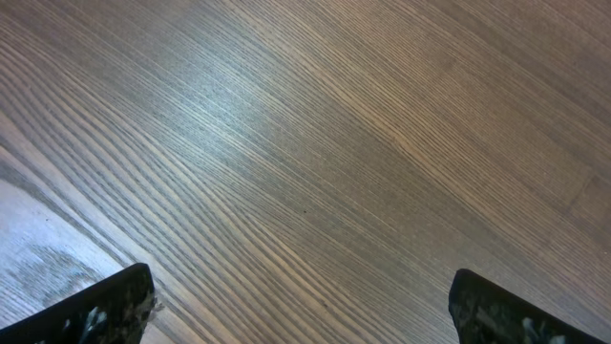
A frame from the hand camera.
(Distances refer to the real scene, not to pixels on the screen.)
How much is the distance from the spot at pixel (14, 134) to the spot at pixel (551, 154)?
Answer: 45.9 cm.
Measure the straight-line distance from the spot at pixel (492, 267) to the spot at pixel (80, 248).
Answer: 34.1 cm.
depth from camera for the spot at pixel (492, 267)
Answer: 26.5 cm.
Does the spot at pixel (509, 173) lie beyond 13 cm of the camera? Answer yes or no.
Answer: Yes.
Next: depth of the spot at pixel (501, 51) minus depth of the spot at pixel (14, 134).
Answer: 3.8 cm.
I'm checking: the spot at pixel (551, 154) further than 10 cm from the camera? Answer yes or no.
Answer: Yes.
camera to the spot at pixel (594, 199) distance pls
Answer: 27.8 cm.
